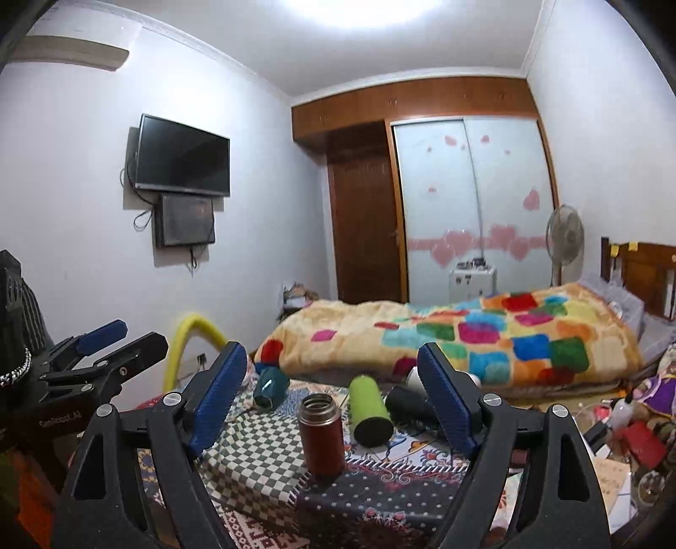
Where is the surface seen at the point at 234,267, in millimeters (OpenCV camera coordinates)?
(-679, -91, 1780)

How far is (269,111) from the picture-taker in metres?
2.11

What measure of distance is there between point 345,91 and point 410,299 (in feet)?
7.30

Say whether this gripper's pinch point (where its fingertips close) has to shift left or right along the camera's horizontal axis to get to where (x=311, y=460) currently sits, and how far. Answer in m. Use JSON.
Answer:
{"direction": "left", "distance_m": 0.027}

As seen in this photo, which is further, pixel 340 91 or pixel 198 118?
pixel 340 91

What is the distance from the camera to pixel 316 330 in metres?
1.01

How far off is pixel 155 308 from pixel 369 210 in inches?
97.41

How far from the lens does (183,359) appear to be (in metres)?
1.32

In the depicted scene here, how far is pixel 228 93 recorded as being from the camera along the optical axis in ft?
5.20

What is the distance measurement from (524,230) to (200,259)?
8.355 ft

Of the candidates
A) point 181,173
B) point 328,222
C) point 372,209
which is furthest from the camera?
point 328,222

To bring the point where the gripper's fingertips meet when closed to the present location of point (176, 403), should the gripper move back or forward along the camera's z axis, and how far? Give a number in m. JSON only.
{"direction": "back", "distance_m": 0.062}

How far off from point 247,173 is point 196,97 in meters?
0.77

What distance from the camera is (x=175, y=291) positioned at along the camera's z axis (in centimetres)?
131.1

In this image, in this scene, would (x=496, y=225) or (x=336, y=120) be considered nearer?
(x=496, y=225)

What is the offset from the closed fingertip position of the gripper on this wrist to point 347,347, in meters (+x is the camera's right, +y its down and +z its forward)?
(0.056, 0.177, 0.686)

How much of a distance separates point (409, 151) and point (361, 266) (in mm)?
1466

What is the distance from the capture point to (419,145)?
2.09m

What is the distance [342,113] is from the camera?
7.466 ft

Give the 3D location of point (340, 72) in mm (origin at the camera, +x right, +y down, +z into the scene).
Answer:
(99, -2003, 1933)

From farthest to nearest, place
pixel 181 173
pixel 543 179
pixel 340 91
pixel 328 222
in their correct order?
pixel 328 222 → pixel 340 91 → pixel 543 179 → pixel 181 173

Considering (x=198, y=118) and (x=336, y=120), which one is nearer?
(x=198, y=118)

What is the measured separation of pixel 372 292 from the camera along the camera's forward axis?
10.207 feet

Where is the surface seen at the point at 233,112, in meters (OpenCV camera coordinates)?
(-0.771, -1.342, 1.670)

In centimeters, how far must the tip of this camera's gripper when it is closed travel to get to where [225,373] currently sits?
5.6

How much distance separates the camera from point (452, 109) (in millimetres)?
1847

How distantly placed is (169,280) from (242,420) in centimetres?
114.1
